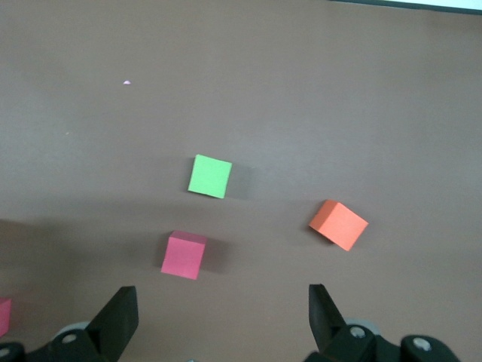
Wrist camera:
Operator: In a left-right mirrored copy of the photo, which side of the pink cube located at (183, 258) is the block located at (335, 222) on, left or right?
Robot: left
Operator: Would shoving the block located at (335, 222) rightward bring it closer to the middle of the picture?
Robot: no
